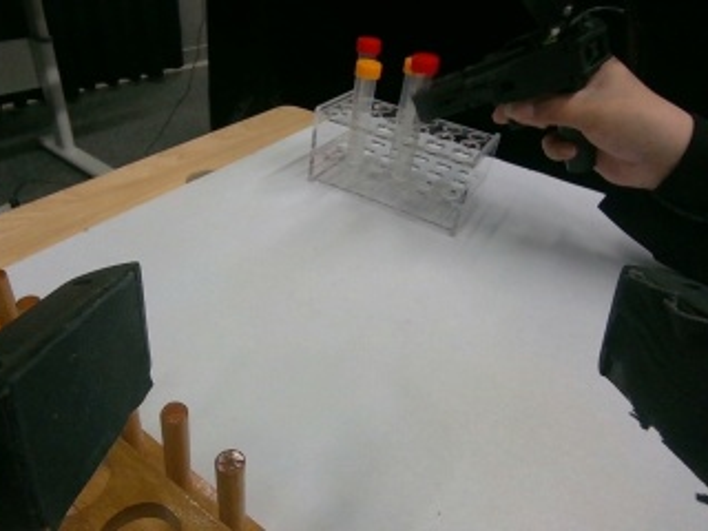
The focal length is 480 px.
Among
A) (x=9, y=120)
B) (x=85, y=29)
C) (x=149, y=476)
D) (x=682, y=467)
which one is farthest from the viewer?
(x=85, y=29)

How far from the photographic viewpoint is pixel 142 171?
0.485 metres

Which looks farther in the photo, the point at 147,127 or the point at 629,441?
the point at 147,127

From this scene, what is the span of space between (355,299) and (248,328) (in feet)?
0.263

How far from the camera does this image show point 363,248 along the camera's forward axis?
1.306ft

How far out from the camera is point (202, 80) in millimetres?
2470

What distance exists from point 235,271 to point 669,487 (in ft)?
0.965

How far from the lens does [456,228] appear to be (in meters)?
0.440

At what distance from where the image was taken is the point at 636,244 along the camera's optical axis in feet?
1.533

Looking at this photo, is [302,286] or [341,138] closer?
[302,286]

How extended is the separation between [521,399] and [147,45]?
99.84 inches

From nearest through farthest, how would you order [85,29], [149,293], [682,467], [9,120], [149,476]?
[149,476] → [682,467] → [149,293] → [9,120] → [85,29]

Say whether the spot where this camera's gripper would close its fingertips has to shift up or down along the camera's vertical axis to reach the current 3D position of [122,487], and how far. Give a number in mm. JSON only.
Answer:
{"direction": "down", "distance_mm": 57}

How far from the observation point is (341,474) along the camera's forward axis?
0.240 m

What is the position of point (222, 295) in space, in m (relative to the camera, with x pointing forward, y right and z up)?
(0.329, -0.091, -0.021)

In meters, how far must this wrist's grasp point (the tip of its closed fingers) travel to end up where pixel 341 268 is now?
0.259

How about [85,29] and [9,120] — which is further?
[85,29]

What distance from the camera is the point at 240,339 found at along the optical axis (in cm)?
30.0

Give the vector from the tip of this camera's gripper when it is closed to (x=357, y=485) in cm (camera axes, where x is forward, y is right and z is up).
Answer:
(12.3, -0.2, -10.1)

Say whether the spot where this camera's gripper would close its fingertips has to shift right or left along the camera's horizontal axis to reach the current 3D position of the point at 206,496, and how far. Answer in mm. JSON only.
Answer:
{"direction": "left", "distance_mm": 69}

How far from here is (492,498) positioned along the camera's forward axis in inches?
9.54

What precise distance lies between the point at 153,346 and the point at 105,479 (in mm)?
157

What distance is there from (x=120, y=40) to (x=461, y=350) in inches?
95.26

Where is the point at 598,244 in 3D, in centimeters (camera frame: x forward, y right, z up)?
(45.8, 22.7, 2.0)

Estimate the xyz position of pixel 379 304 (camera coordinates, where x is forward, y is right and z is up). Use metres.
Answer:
(0.346, 0.018, -0.028)

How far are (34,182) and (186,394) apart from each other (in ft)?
5.245

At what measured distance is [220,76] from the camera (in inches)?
57.41
